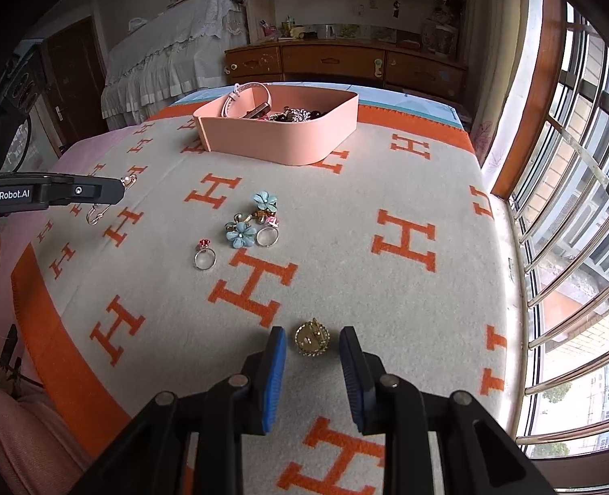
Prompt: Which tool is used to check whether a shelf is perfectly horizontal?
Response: A spirit level

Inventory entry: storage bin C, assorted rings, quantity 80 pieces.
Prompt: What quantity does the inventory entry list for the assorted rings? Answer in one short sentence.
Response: The entry lists 80 pieces.

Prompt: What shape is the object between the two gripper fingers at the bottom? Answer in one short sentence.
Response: It is roughly round.

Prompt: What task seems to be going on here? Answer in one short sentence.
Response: Small pieces of jewelry seem to be getting picked up or sorted with grippers.

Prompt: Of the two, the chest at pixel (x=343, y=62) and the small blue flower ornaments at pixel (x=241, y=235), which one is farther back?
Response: The chest.

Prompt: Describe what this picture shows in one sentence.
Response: Black gripper fingers reach over a pale cloth with orange H letters, where small ornaments lie near a pink container, with wooden furniture behind and a barred window on the right.

